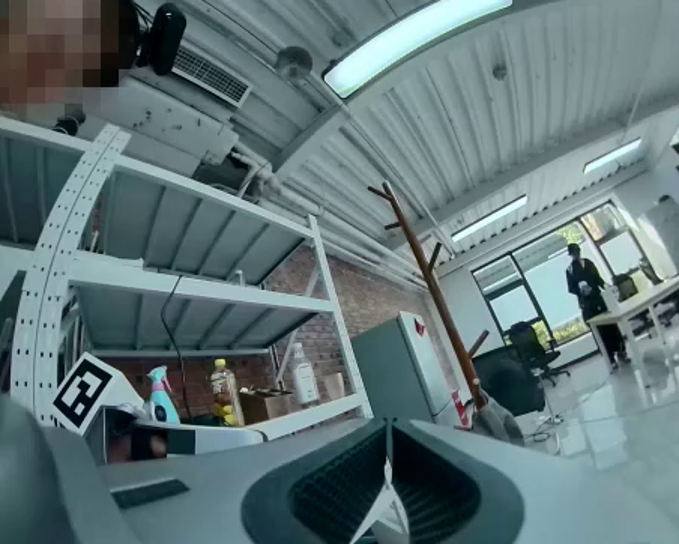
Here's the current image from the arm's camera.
### What is the distance between the camera and the stand at pixel (436, 292)?
0.61 m

### What is the distance between the camera and the spot at pixel (525, 289)?
3.50 m

### What is the distance between the camera and the spot at pixel (260, 311)?
0.94 m

### What is the distance between the camera and the spot at pixel (256, 362)?
1.30 m

### What is the distance between the camera and the spot at pixel (178, 335)?
0.89 m

### What is the distance between the camera and the spot at pixel (553, 209)?
3.20 m

